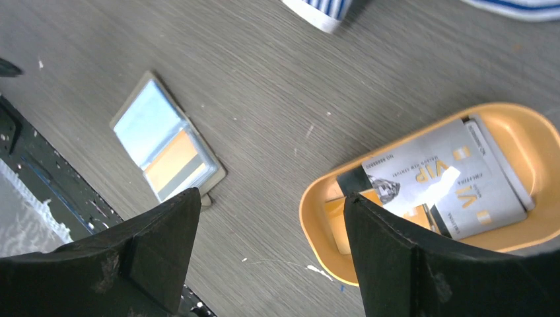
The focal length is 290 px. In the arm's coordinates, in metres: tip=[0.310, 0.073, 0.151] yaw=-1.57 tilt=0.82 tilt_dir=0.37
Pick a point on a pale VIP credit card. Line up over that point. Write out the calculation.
Pale VIP credit card: pixel (436, 172)
Spot straight below the gripper: (325, 163)
Offset right in the image: about 0.095 m
Offset up in the image: about -0.001 m
Image right, in the arm's axes = (cos(yaw), sin(yaw)) = (cos(-1.57), sin(-1.57)) = (0.001, -1.000)
Image up, in the arm's axes = (-sin(yaw), cos(yaw)) = (1.000, 0.001)
Move = offset right * image right + offset up * image up = 0.095 * (0.001, -1.000) + (-0.001) * (1.000, 0.001) = (-0.001, -0.095) m
Goal = tip + move = (0.310, 0.073) + (-0.001, -0.095) = (0.309, -0.022) m
Distance to move = sqrt((-0.001)^2 + (-0.095)^2) = 0.095 m
Lined up to begin with (within 0.02 m)? 0.095 >= 0.02, so no
